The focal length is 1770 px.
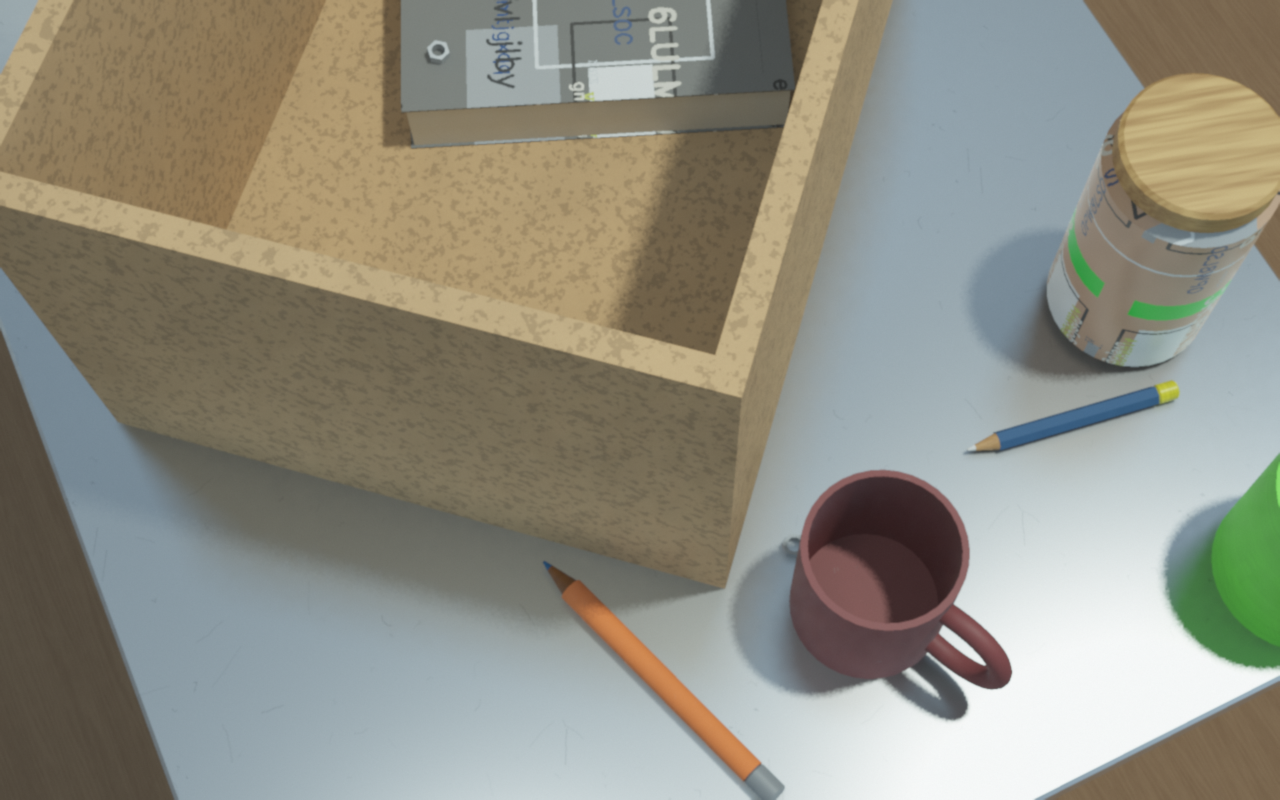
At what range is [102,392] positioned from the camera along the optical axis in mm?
806

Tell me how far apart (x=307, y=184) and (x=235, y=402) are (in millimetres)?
166

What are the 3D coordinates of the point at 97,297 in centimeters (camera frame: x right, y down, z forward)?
(-21.3, -4.0, 69.5)

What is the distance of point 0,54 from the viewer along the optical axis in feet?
3.040

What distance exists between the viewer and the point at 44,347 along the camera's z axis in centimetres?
85.9

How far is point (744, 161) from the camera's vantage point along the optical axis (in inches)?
35.00

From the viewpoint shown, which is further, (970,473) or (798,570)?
(970,473)

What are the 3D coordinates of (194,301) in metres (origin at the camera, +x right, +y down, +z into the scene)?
(-0.169, -0.037, 0.669)

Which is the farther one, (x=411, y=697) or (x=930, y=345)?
(x=930, y=345)

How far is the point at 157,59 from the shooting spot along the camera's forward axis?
755 millimetres

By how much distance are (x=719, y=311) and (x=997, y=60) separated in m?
0.206

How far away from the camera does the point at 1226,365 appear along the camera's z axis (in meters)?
0.843

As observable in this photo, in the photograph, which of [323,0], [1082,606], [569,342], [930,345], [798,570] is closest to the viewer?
[569,342]

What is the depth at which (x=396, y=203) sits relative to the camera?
2.898 feet

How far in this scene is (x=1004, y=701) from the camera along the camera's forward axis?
781 millimetres

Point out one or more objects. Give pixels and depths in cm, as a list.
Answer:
- pencil (1079,416): 82.5 cm
- mug (888,576): 80.1 cm

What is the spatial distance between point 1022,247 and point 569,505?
27.3cm

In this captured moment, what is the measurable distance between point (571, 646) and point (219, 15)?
32.9 cm
